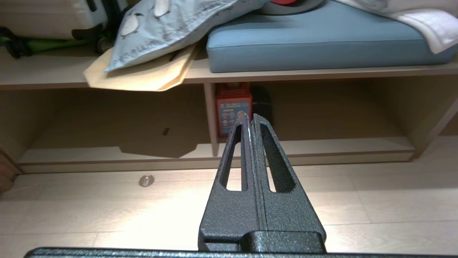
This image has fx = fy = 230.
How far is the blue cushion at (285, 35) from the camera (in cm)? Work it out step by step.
Physical size: about 57.7 cm
Opposite edges: (208, 38), (417, 31)
Apparent size = sqrt((417 - 208)^2 + (38 - 31)^2) = 209 px
Distance from the camera = focal length * physical size / apparent size = 230 * 57.7 / 209 = 63.5 cm
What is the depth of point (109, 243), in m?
0.750
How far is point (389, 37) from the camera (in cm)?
63.6
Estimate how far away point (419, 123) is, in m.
0.876
